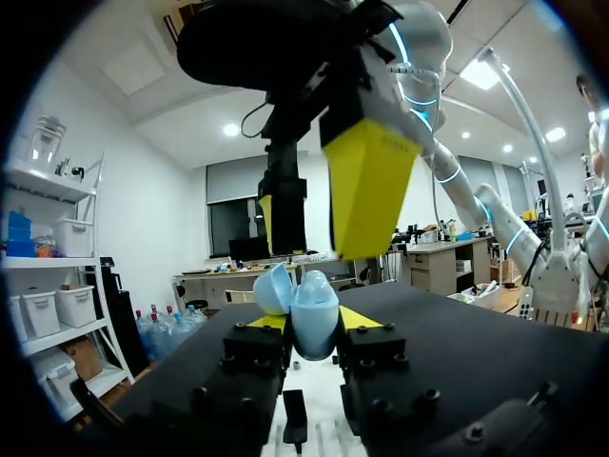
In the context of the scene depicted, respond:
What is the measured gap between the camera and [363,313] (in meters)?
0.471

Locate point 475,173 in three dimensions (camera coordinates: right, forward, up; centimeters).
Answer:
(366.4, 330.7, 133.2)

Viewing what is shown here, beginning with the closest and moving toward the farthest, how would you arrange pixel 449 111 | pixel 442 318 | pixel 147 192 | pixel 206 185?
pixel 442 318 → pixel 147 192 → pixel 449 111 → pixel 206 185

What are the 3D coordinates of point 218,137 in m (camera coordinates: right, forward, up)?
(-1.299, 2.286, 1.290)

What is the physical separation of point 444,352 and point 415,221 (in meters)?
3.304

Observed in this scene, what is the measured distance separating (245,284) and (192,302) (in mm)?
888

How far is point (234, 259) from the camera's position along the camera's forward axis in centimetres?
260.8

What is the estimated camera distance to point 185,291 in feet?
6.564

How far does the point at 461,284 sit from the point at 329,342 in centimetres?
249.6

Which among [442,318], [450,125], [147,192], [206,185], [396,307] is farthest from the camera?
[206,185]

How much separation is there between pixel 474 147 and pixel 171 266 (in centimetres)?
577.8

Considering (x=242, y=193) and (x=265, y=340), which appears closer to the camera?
(x=265, y=340)

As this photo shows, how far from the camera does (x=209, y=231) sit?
3021 millimetres

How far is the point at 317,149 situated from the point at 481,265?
2938 millimetres

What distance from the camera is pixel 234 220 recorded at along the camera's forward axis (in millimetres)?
3132

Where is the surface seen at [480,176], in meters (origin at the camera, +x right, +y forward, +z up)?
(3.841, 3.309, 1.290)

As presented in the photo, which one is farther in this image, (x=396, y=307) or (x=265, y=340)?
(x=396, y=307)

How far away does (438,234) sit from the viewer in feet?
8.195

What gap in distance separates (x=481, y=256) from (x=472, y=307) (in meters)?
2.118

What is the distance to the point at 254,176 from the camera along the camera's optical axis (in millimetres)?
3131

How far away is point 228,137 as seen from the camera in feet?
7.747

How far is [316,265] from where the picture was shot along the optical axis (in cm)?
289.4
